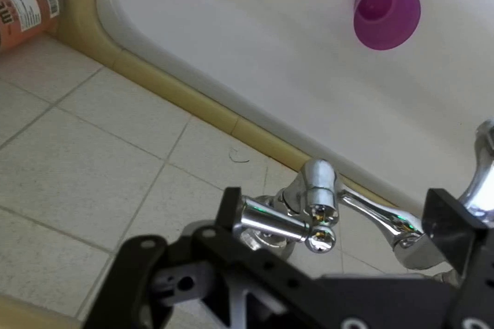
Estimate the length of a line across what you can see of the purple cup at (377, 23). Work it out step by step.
Real span ~ 7.5 cm
Opposite edges: (353, 23), (418, 23)
Apparent span = 418 - 353 = 65 px
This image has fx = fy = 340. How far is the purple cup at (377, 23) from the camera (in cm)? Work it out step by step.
Distance = focal length * real span / apparent span = 340 * 7.5 / 65 = 39.2 cm
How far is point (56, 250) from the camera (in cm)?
23.3
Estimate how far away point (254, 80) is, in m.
0.45
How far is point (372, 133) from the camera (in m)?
0.57
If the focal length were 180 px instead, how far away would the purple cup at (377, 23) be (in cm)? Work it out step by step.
Distance = focal length * real span / apparent span = 180 * 7.5 / 65 = 20.8 cm
